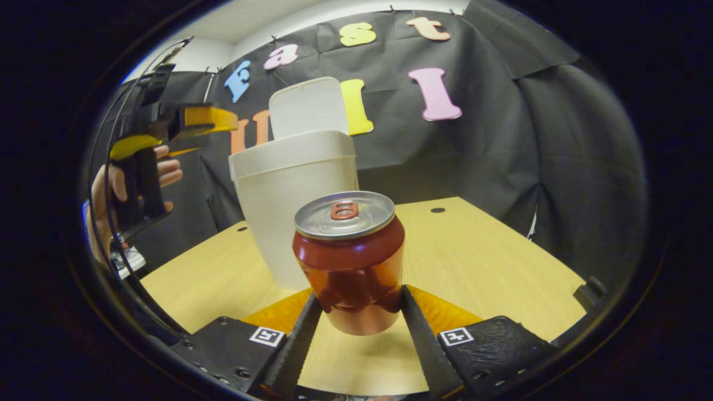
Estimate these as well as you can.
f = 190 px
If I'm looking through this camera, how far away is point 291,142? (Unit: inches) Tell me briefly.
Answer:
The depth of point 291,142 is 9.1 in.
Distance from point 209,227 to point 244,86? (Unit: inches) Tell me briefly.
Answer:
Point 244,86 and point 209,227 sit about 40.4 in from each other.
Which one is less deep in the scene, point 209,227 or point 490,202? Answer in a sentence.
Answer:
When point 209,227 and point 490,202 are compared by distance to the camera, the closer is point 490,202.
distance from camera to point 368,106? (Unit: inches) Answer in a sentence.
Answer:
From where the picture was taken, point 368,106 is about 27.6 in away.
